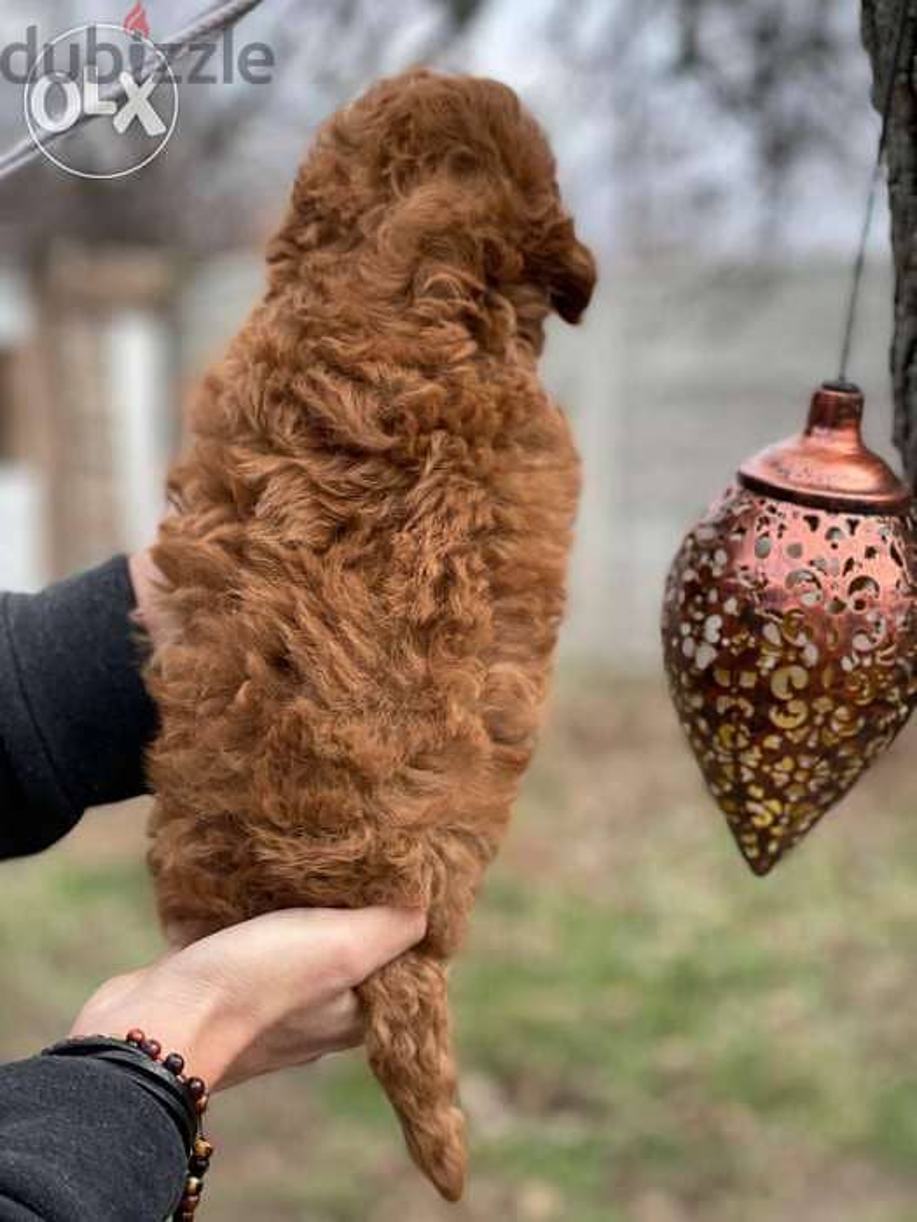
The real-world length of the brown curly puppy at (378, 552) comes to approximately 42 cm.
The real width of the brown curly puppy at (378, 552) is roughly 15 cm.
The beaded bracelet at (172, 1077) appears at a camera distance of 80 cm.
